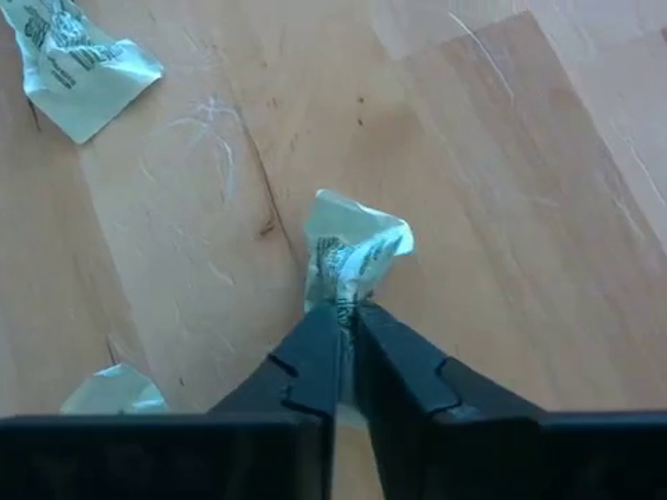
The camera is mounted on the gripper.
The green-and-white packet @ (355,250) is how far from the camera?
109 millimetres
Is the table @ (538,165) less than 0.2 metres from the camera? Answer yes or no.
yes
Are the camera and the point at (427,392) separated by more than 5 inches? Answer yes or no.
no
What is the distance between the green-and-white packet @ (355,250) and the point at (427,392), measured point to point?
50 millimetres
